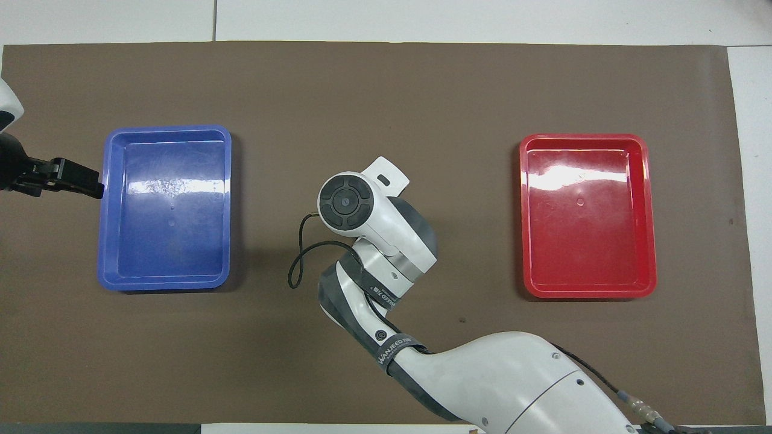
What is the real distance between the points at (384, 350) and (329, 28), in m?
0.73
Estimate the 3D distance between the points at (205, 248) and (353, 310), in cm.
46.7
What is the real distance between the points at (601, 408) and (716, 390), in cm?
67.7
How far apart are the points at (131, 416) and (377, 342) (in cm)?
63.2
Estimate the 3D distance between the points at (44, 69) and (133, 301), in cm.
55.7
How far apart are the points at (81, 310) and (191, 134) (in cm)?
42.3
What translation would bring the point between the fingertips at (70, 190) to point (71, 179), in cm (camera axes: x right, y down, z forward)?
6.6, -0.8, -8.5
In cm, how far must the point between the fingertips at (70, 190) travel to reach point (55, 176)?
11.9
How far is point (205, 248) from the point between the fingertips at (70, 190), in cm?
29.4
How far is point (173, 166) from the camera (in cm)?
87.3
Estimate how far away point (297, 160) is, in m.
0.88
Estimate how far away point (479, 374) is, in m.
0.40
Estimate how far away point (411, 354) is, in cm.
46.6
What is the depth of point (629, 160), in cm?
86.5
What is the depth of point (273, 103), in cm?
88.7
